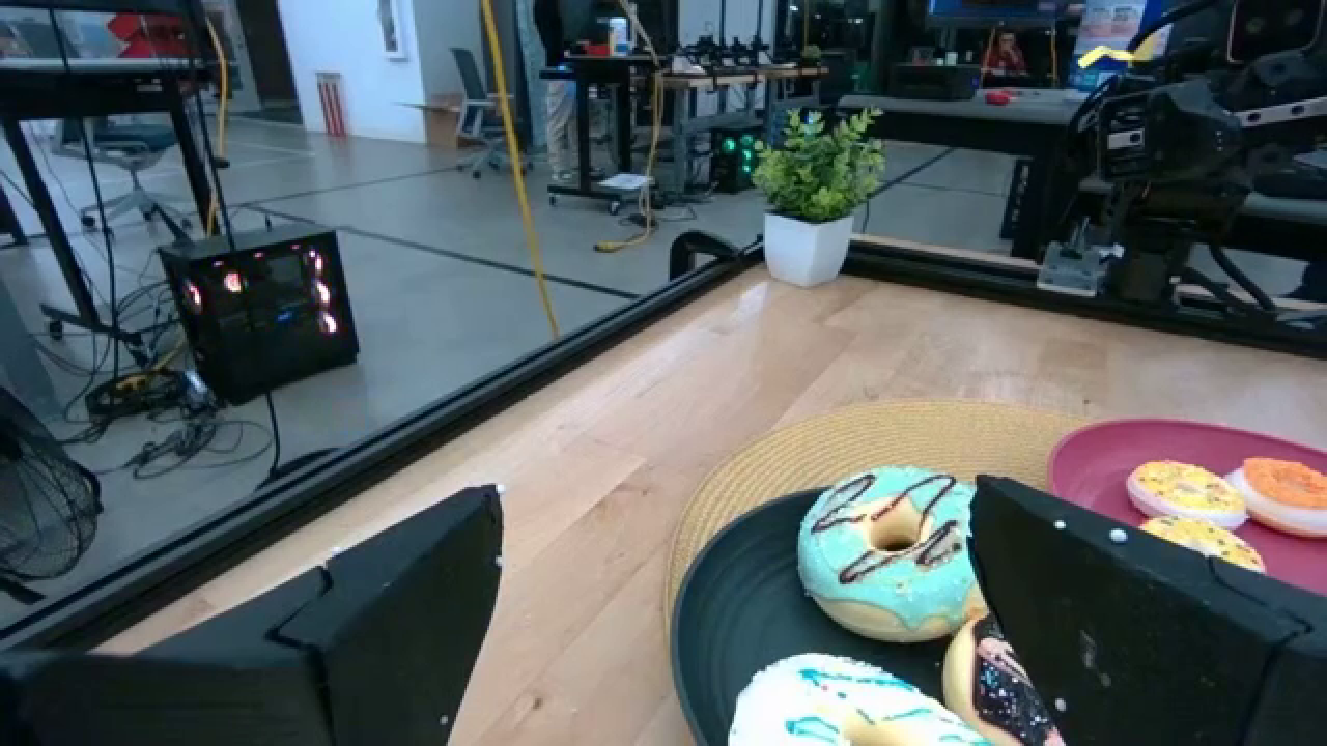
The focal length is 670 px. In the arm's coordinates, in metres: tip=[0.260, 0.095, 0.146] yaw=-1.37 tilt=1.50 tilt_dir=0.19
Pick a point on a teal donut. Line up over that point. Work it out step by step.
Teal donut: pixel (886, 525)
Where the gripper would land: below the image
Error right in the image ~ 0.086 m
Error up in the image ~ 0.141 m
Image right, in the arm's axes = (cos(yaw), sin(yaw)) = (cos(-1.37), sin(-1.37)) = (0.199, -0.980)
Image up, in the arm's axes = (-sin(yaw), cos(yaw)) = (0.980, 0.199)
Move = error right * image right + error up * image up = 0.086 * (0.199, -0.980) + 0.141 * (0.980, 0.199) = (0.155, -0.056) m
Goal = tip + move = (0.260, 0.095) + (0.155, -0.056) = (0.415, 0.039) m
Distance to move = sqrt(0.155**2 + (-0.056)**2) = 0.165 m
Lined up before moving (within 0.02 m)? 0.165 >= 0.02, so no
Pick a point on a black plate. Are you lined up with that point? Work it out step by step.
Black plate: pixel (749, 620)
Where the gripper would land: below the image
Error right in the image ~ 0.029 m
Error up in the image ~ 0.118 m
Image right, in the arm's axes = (cos(yaw), sin(yaw)) = (cos(-1.37), sin(-1.37)) = (0.199, -0.980)
Image up, in the arm's axes = (-sin(yaw), cos(yaw)) = (0.980, 0.199)
Move = error right * image right + error up * image up = 0.029 * (0.199, -0.980) + 0.118 * (0.980, 0.199) = (0.121, -0.005) m
Goal = tip + move = (0.260, 0.095) + (0.121, -0.005) = (0.381, 0.090) m
Distance to move = sqrt(0.121**2 + (-0.005)**2) = 0.121 m
Lined up (within 0.02 m)? 0.121 >= 0.02, so no
